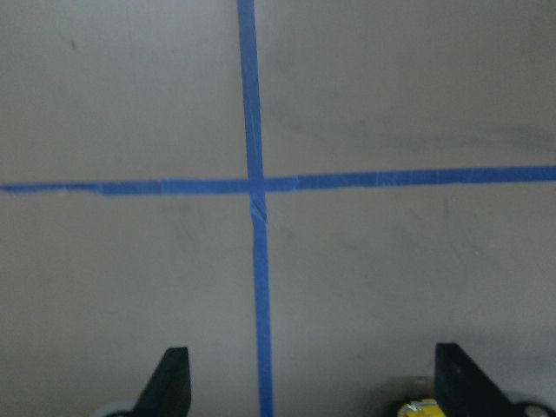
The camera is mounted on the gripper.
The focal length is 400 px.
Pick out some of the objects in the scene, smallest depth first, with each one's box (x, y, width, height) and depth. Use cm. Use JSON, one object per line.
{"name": "blue tape", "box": [265, 166, 291, 26], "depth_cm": 25.2}
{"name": "blue tape", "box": [0, 179, 251, 17], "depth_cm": 26.5}
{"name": "blue tape", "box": [237, 0, 37, 417], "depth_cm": 28.3}

